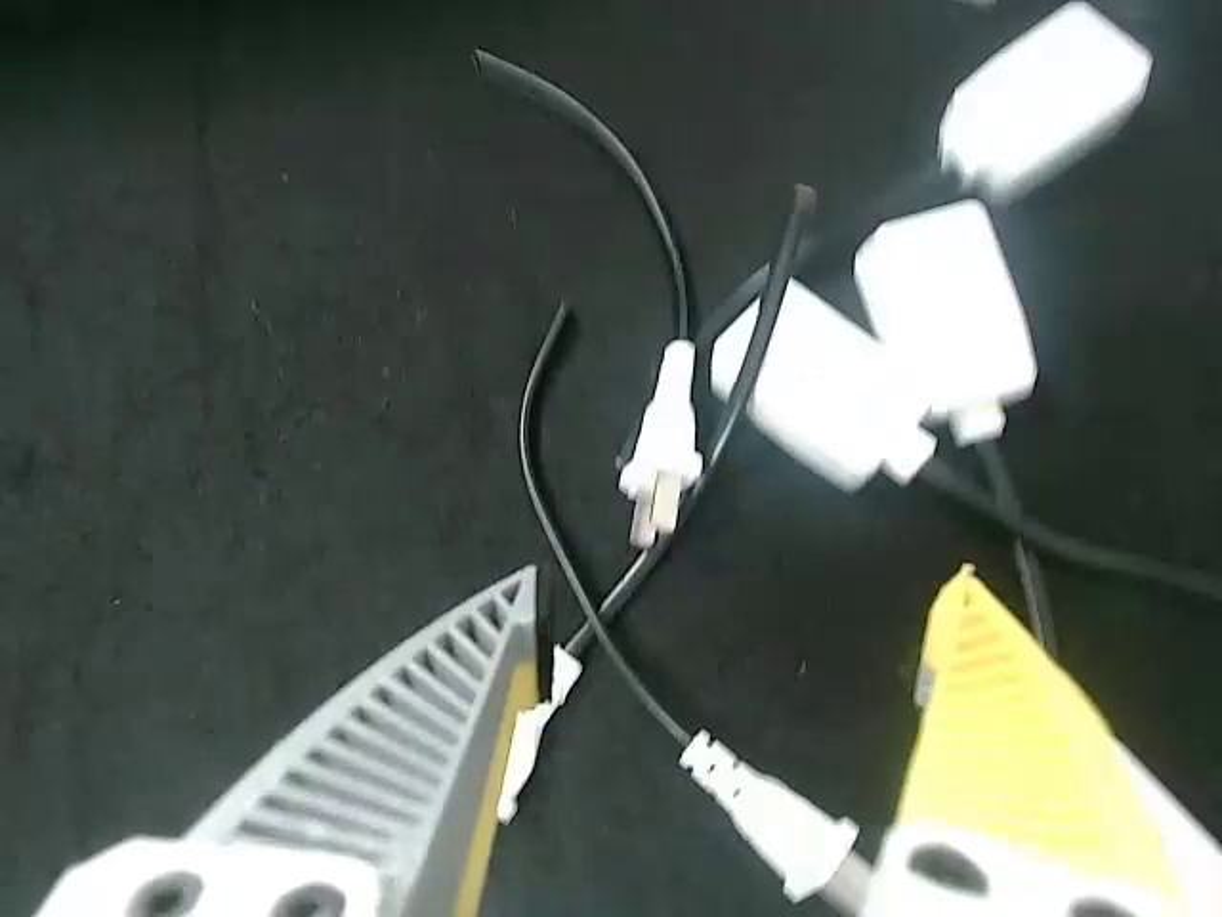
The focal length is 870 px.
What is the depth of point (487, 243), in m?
0.252
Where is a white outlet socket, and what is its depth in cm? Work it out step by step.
Location: (948, 306)
Edges: (911, 217), (990, 438)
Apparent size = sqrt((990 - 911)**2 + (438 - 217)**2) = 235 px
Actual size ~ 5.9 cm
Distance = focal length * actual size / apparent size = 870 * 5.9 / 235 = 21.8 cm
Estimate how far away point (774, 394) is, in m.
0.213
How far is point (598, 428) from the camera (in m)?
0.232
